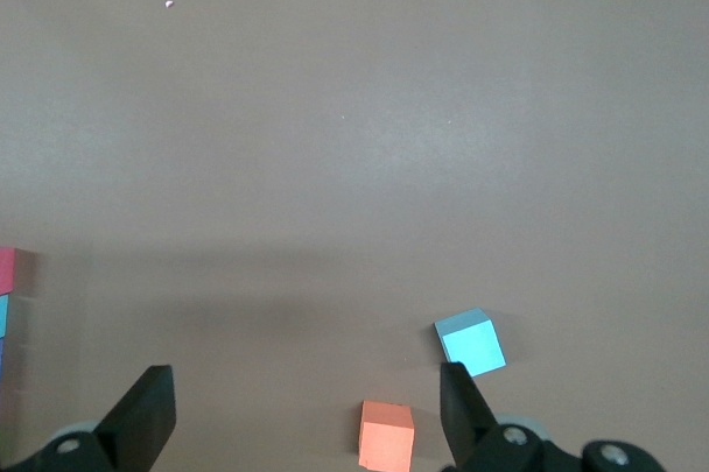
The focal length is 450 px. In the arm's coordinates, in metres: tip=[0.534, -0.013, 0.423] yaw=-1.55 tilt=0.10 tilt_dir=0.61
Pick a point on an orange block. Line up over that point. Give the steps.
Orange block: at (386, 430)
Going straight down, the gripper lands at: (346, 239)
Offset right in the image ≈ 0.048 m
Offset up in the image ≈ -0.230 m
Image right, in the arm's axes = (cos(yaw), sin(yaw)) = (cos(-1.55), sin(-1.55)) = (0.021, -1.000)
Image up, in the arm's axes = (-sin(yaw), cos(yaw)) = (1.000, 0.021)
Move = offset right * image right + offset up * image up = 0.048 * (0.021, -1.000) + (-0.230) * (1.000, 0.021) = (-0.229, -0.053) m
Goal = tip + move = (0.534, -0.013) + (-0.229, -0.053) = (0.305, -0.066) m
Length of the move = sqrt((-0.229)^2 + (-0.053)^2) = 0.235 m
Lined up to begin with (within 0.02 m)? 0.235 >= 0.02, so no
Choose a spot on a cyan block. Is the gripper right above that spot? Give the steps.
Cyan block: at (467, 333)
Going straight down, the gripper lands at: (346, 239)
Offset right in the image ≈ 0.145 m
Offset up in the image ≈ -0.109 m
Image right, in the arm's axes = (cos(yaw), sin(yaw)) = (cos(-1.55), sin(-1.55)) = (0.021, -1.000)
Image up, in the arm's axes = (-sin(yaw), cos(yaw)) = (1.000, 0.021)
Move = offset right * image right + offset up * image up = 0.145 * (0.021, -1.000) + (-0.109) * (1.000, 0.021) = (-0.106, -0.147) m
Goal = tip + move = (0.534, -0.013) + (-0.106, -0.147) = (0.428, -0.160) m
Length of the move = sqrt((-0.106)^2 + (-0.147)^2) = 0.181 m
Lined up (within 0.02 m)? 0.181 >= 0.02, so no
